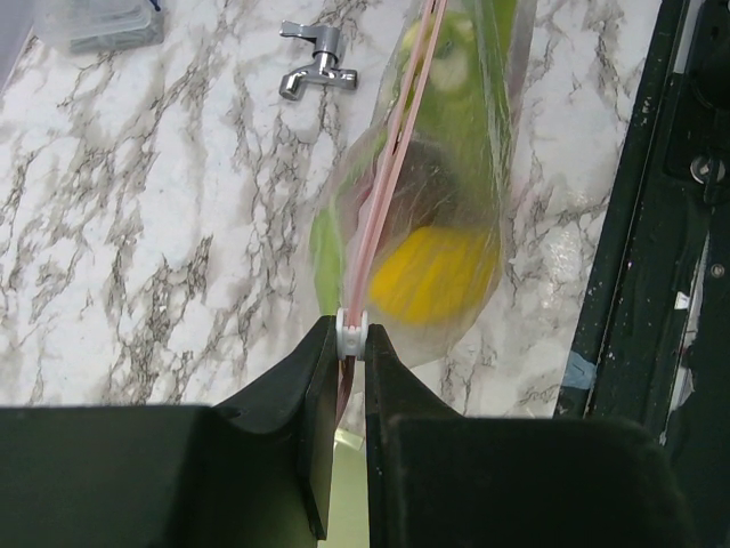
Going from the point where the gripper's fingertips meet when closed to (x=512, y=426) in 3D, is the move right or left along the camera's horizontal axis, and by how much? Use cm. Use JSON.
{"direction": "right", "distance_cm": 1.7}

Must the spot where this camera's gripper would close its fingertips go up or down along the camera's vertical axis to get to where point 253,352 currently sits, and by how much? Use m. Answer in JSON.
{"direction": "down", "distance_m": 0.054}

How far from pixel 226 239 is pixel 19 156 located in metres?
0.285

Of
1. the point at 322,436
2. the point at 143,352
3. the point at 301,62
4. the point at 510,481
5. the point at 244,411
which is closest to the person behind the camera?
the point at 510,481

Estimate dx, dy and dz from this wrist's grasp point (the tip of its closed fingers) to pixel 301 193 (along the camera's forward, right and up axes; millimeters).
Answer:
(322, -64, 109)

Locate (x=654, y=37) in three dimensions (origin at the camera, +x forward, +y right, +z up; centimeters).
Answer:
(46.0, 29.8, 25.2)

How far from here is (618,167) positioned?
1.443ft

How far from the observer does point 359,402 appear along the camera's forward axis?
42.3 cm

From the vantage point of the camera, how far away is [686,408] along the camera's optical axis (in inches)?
15.37

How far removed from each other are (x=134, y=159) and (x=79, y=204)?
80mm

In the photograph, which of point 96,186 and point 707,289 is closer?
point 707,289

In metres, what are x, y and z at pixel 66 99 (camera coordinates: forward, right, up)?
(0.528, -0.361, 0.215)

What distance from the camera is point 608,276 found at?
0.423 meters

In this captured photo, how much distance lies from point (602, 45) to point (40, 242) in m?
0.650

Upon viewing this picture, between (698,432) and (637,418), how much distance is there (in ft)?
0.163

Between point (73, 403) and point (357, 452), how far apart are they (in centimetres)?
30.1

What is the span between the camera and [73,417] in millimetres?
34

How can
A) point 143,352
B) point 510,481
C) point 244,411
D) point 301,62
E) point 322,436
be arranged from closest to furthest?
point 510,481 < point 244,411 < point 322,436 < point 143,352 < point 301,62

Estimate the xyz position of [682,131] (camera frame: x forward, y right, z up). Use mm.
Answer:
(435, 310, 145)

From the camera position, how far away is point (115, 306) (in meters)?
0.472

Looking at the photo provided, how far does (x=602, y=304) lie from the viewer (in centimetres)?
42.0

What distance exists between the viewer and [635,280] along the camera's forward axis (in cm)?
41.9

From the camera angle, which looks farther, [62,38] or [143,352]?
[62,38]

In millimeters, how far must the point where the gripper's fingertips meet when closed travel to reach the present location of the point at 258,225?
347

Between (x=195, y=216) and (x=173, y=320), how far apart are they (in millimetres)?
113

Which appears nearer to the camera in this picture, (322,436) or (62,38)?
(322,436)

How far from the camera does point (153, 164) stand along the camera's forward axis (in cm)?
49.8
